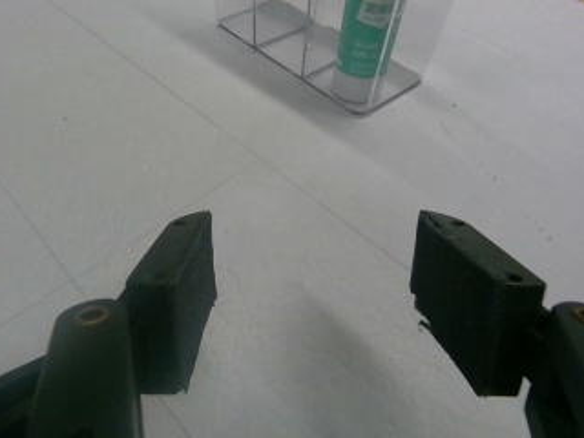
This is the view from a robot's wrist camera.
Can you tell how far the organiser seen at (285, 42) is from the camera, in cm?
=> Around 22 centimetres
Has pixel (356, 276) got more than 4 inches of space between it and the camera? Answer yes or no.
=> Yes
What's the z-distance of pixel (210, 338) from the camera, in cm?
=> Around 13 centimetres
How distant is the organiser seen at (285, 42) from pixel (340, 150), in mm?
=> Around 74 millimetres
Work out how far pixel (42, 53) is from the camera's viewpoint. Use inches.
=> Around 9 inches
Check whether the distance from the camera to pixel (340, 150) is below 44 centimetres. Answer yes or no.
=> Yes
